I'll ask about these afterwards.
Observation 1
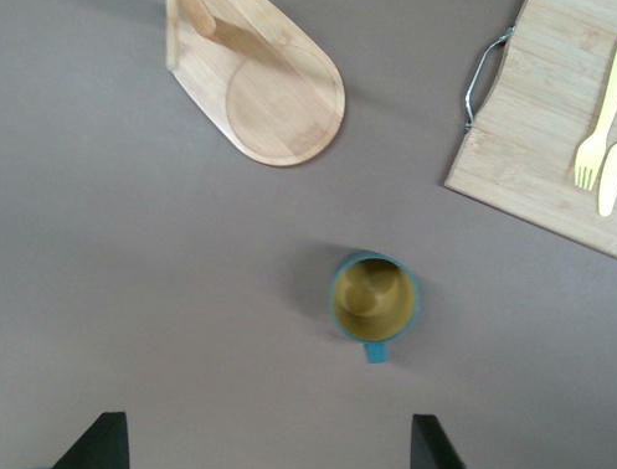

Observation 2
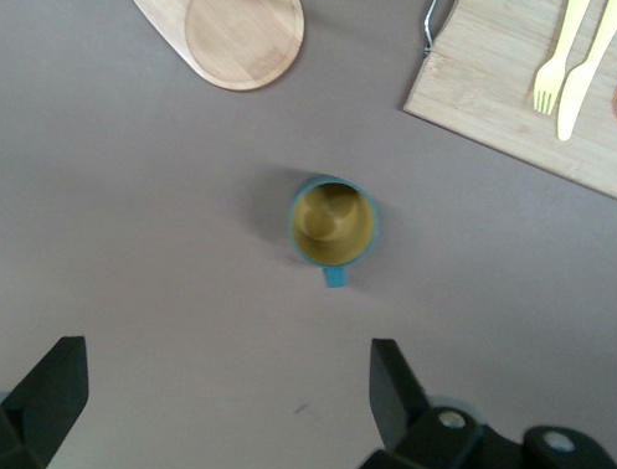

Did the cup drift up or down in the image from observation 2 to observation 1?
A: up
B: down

B

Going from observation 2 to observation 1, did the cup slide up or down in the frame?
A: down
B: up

A

